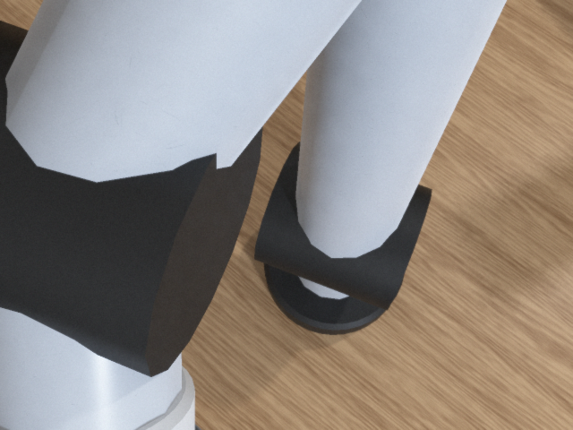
**With point (x=111, y=196) as zero, what's the depth of point (x=342, y=148)? Report lengths in centimetres.**
12.6 centimetres

**Checking: how far is point (x=9, y=293) from my camera right now? Report lengths in centimetres.**
18.8 centimetres

**Depth of point (x=103, y=354) from the viewer? Report lengths in centimetres.**
20.0 centimetres

**How far off is point (x=70, y=249) from whoever took this picture? Report lengths in centimetres.**
17.6 centimetres

**Please determine how far apart point (x=342, y=148) and point (x=111, y=196) are. Report lengths in centimetres.**
14.6 centimetres

